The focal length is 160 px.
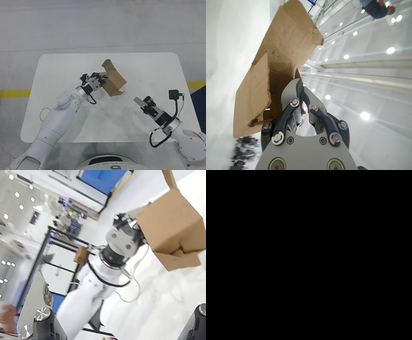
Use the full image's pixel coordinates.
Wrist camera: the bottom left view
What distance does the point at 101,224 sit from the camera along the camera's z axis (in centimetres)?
393.5

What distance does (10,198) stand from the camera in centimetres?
535.8

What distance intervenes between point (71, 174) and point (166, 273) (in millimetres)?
4038

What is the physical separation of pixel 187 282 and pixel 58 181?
3.928 metres

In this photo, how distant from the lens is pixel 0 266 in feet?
18.893

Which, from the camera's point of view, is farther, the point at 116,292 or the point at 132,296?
the point at 116,292

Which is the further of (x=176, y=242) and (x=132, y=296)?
(x=132, y=296)

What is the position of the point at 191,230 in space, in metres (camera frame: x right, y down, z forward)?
(0.124, -0.035, 0.213)

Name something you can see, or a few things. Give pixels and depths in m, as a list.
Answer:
- carton (172, 229): 0.220 m

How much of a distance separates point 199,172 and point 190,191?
2.59 inches

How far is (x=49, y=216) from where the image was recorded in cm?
557.3

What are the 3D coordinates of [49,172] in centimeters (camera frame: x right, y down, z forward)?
(-113.0, -170.0, 354.3)

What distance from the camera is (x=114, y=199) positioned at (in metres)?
3.699

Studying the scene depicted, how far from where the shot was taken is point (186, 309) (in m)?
0.317

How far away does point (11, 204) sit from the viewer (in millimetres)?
5418

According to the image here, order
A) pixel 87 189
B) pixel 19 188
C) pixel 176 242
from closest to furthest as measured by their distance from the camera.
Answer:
pixel 176 242
pixel 87 189
pixel 19 188

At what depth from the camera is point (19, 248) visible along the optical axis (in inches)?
225.99

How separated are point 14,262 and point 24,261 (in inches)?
11.92
